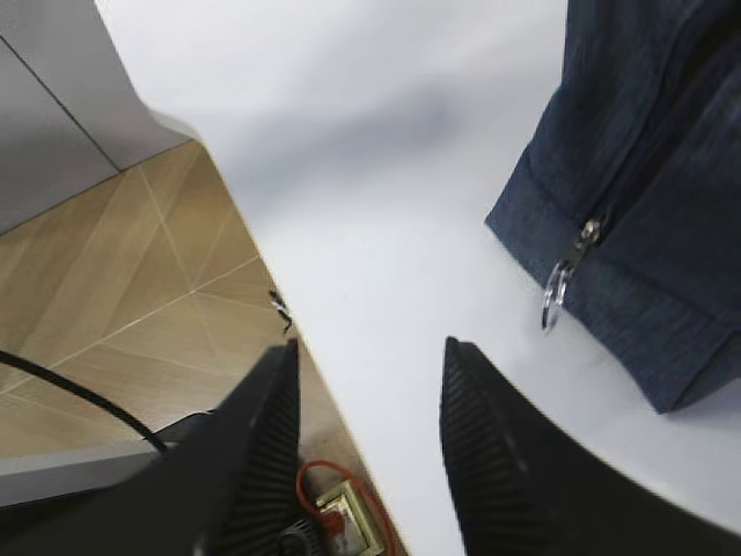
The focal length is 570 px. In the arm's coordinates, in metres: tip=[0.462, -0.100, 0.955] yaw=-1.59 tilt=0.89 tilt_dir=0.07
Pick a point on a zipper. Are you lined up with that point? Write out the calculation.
Zipper: at (706, 51)
Going straight down, the gripper lands at: (401, 463)
Offset right in the picture ≈ 0.086 m
Offset up in the picture ≈ 0.076 m
Picture right, in the arm's axes = (cos(yaw), sin(yaw)) = (cos(-1.59), sin(-1.59)) = (-0.019, -1.000)
Picture up, in the arm's axes = (-sin(yaw), cos(yaw)) = (1.000, -0.019)
Move = offset right * picture right + offset up * picture up = 0.086 * (-0.019, -1.000) + 0.076 * (1.000, -0.019) = (0.074, -0.087) m
New position = tip + move = (0.462, -0.100) + (0.074, -0.087) = (0.536, -0.187) m
Length of the move = sqrt(0.074^2 + (-0.087)^2) = 0.114 m
Lined up (within 0.02 m)? 0.114 >= 0.02, so no
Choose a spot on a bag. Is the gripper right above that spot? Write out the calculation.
Bag: at (618, 207)
Going straight down, the gripper lands at: (401, 463)
Offset right in the picture ≈ 0.078 m
Offset up in the picture ≈ 0.065 m
Picture right, in the arm's axes = (cos(yaw), sin(yaw)) = (cos(-1.59), sin(-1.59)) = (-0.019, -1.000)
Picture up, in the arm's axes = (-sin(yaw), cos(yaw)) = (1.000, -0.019)
Move = offset right * picture right + offset up * picture up = 0.078 * (-0.019, -1.000) + 0.065 * (1.000, -0.019) = (0.064, -0.079) m
New position = tip + move = (0.462, -0.100) + (0.064, -0.079) = (0.526, -0.179) m
Length of the move = sqrt(0.064^2 + (-0.079)^2) = 0.102 m
Lined up (within 0.02 m)? 0.102 >= 0.02, so no
